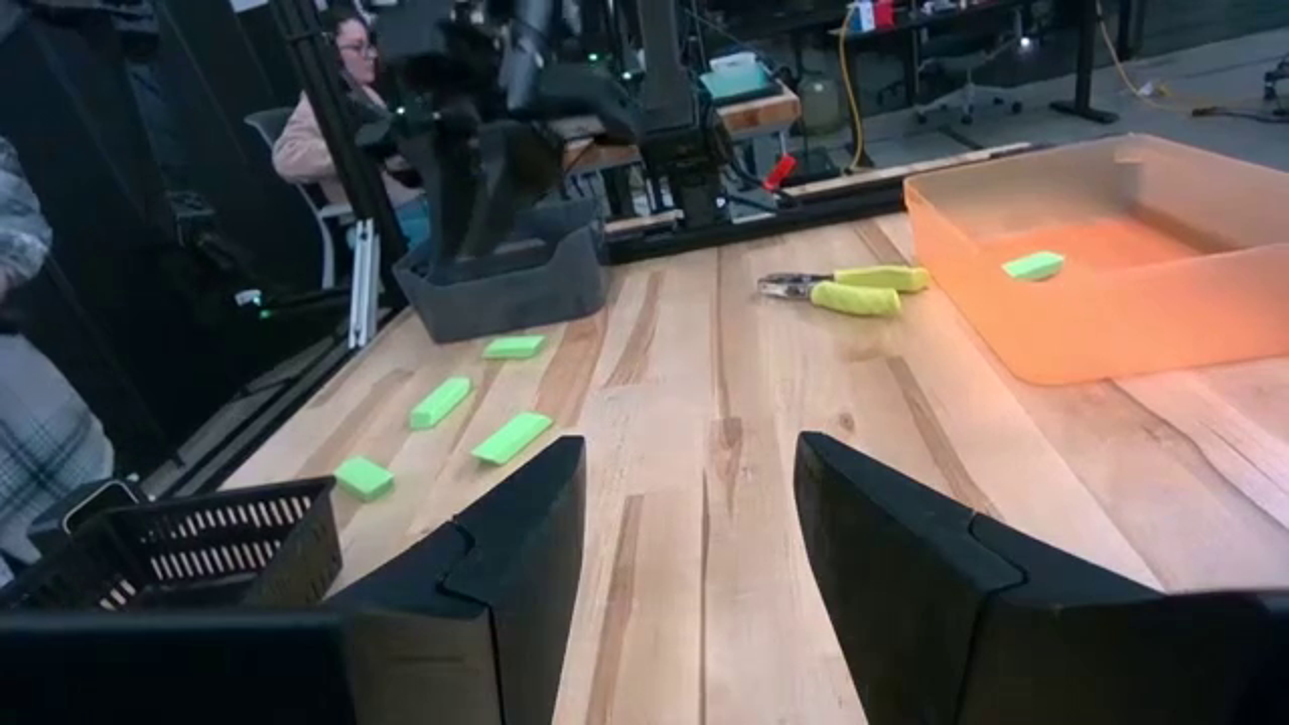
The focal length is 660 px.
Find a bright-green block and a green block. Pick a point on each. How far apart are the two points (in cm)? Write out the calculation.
Bright-green block: at (365, 480), depth ≈ 42.7 cm
Green block: at (530, 423), depth ≈ 45.4 cm
Difference in the image plane ≈ 10.9 cm
Depth difference = 45.4 − 42.7 = 2.7 cm
Total distance = √(difference in the image plane² + depth difference²) = √(10.9² + 2.7²) = 11.2 cm
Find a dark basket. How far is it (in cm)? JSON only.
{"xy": [234, 546], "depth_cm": 36.7}
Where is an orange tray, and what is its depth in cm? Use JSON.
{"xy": [1161, 214], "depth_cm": 51.4}
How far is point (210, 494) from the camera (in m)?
0.361
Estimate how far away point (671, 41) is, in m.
0.629
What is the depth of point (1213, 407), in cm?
32.4
